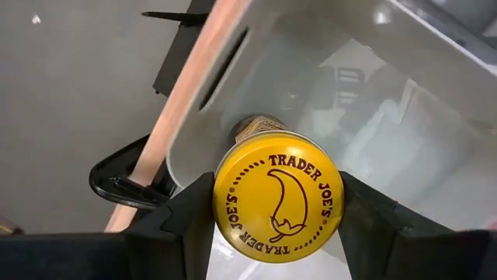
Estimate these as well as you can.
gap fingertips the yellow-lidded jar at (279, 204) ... 0.027m
